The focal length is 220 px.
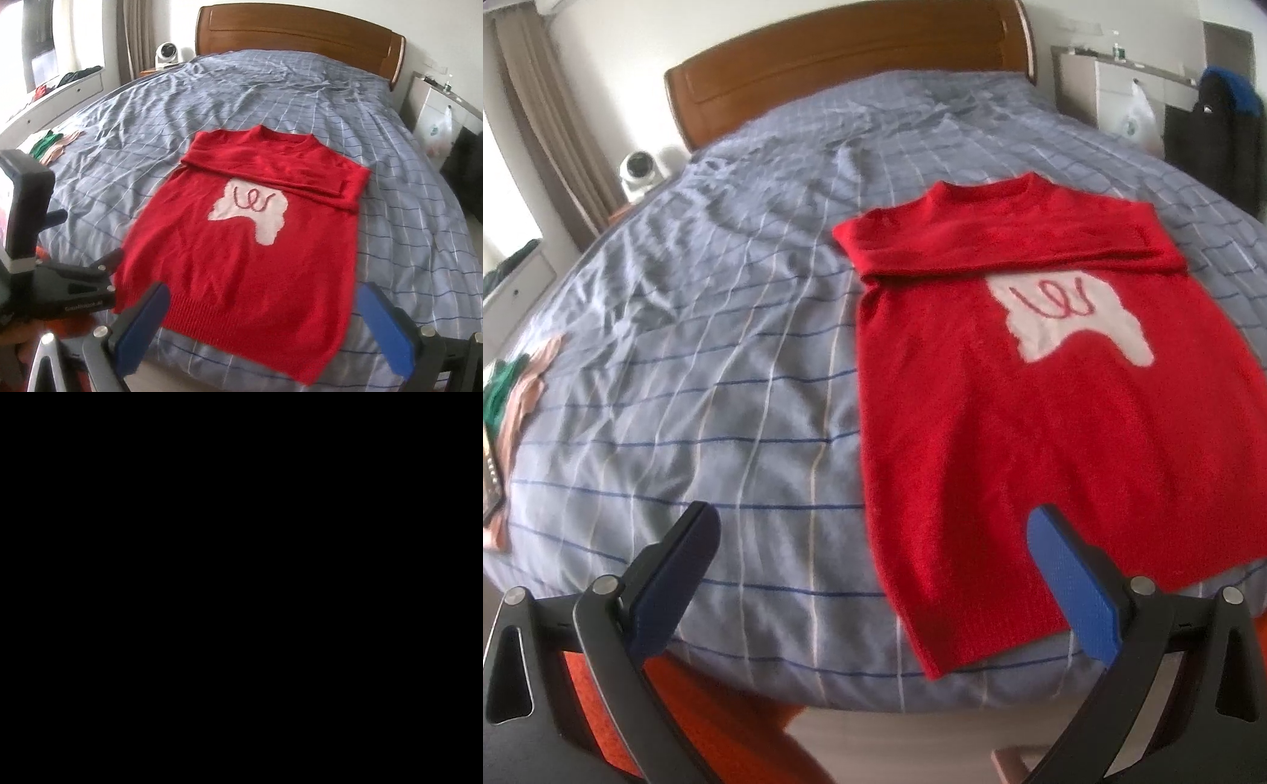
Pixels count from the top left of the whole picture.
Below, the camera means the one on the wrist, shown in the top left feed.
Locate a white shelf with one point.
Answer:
(44, 98)

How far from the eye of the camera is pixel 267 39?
58.57 inches

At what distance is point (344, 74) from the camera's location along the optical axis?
123.2 cm

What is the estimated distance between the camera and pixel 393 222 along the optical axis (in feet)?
1.164

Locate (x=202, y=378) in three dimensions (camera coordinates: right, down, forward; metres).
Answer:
(-0.057, 0.229, 0.208)

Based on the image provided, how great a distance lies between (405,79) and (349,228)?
6.324 feet

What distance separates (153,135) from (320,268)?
1.684ft

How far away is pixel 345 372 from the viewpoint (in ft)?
0.598

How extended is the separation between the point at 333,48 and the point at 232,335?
189.9 cm

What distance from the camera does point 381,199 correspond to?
39.3 cm

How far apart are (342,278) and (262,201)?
174 millimetres

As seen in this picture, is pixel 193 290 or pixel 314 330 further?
pixel 193 290

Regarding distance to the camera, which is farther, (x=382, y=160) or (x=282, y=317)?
(x=382, y=160)

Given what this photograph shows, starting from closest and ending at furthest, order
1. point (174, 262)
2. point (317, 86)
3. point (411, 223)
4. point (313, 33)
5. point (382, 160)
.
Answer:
point (174, 262), point (411, 223), point (382, 160), point (317, 86), point (313, 33)

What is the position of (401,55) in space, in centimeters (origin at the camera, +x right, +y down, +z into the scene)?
(121.1, -118.9, 115.3)

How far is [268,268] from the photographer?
0.273 metres

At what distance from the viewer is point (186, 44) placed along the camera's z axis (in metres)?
1.856

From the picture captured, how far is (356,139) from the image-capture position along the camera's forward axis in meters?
0.557
